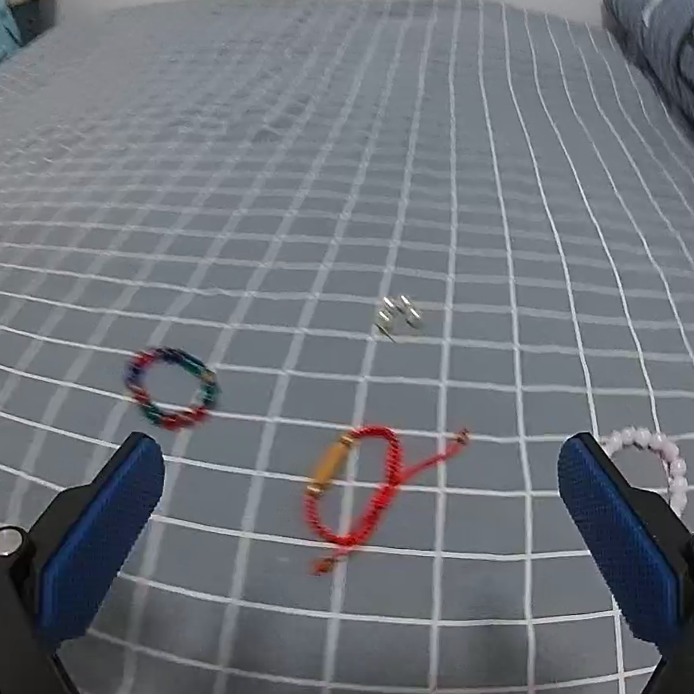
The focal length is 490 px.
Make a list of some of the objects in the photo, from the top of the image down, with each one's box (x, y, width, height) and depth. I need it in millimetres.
1. multicolored bead bracelet: [125, 347, 94, 82]; 273 mm
2. red braided bracelet: [304, 425, 165, 149]; 249 mm

